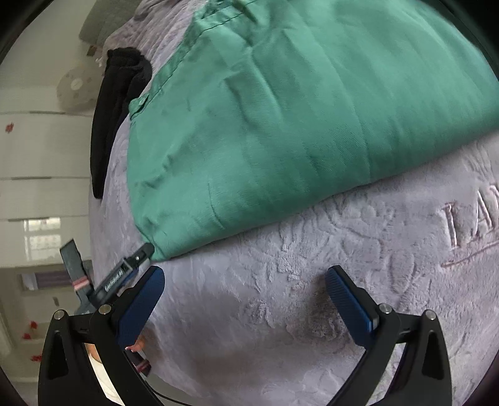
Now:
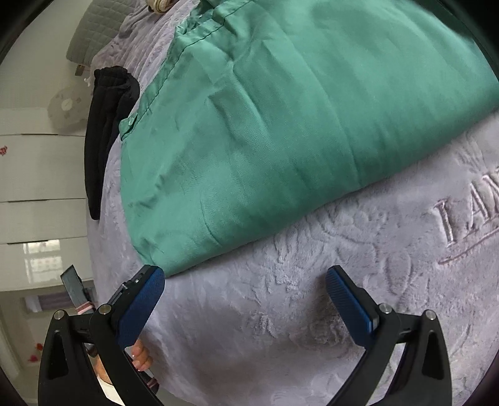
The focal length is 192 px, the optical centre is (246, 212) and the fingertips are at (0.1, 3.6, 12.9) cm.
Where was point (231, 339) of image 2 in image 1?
[226, 327]
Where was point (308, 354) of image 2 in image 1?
[303, 347]
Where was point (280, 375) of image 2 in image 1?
[273, 367]
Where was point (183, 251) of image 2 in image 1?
[186, 232]
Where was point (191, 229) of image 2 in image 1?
[196, 210]
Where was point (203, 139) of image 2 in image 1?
[215, 120]
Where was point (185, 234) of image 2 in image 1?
[189, 215]
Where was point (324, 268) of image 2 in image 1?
[328, 260]
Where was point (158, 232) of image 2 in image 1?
[161, 212]
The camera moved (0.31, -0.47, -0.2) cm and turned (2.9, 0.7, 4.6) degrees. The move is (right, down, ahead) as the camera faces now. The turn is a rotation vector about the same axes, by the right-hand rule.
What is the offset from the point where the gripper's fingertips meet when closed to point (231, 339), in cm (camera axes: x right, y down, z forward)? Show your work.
Same point in image 1: (226, 327)
Lens distortion: too large to triangulate
Estimated depth: about 16.9 cm
Right of the camera: about -1.6 cm
Down from the camera: about 13.3 cm
From the fingertips = (right, down, depth) - fingertips = (-1.6, 13.3, 16.9) - (0.1, 3.6, 12.9) = (-1.7, 9.7, 4.0) cm
Between the fingers? no
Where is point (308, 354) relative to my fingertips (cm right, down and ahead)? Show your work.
Same point in image 1: (303, 347)
Lens distortion: too large to triangulate
Estimated depth: about 11.9 cm
Right of the camera: about 5.1 cm
Down from the camera: about 11.6 cm
From the fingertips = (right, down, depth) - fingertips = (5.1, 11.6, 11.9) - (0.1, 3.6, 12.9) = (5.0, 8.0, -1.0) cm
Between the fingers? no
